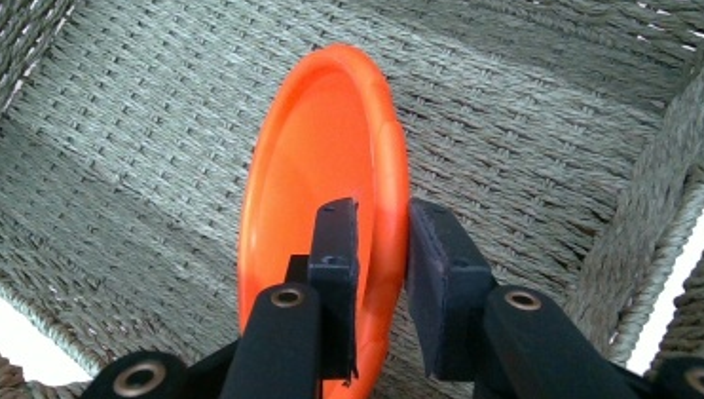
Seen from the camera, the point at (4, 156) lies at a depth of 11.0 in.
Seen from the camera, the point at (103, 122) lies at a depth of 10.7 in.
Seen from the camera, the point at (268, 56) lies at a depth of 10.1 in.
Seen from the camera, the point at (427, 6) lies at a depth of 9.5 in.
